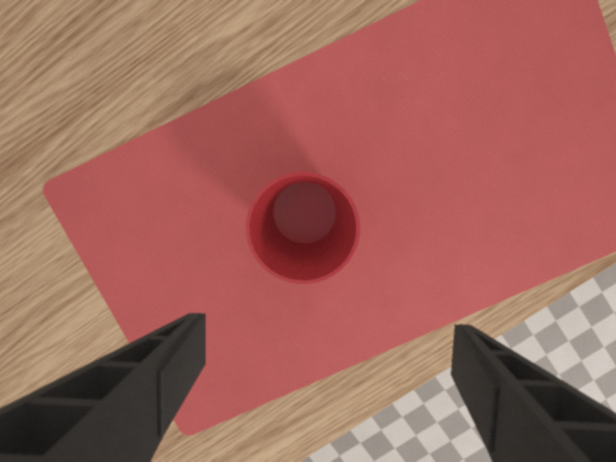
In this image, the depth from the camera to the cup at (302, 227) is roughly 494 millimetres.
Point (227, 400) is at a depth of 534 millimetres.
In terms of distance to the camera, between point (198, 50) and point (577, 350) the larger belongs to point (577, 350).
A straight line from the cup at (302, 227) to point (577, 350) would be 960 millimetres long.
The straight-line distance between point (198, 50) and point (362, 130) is 158 millimetres.
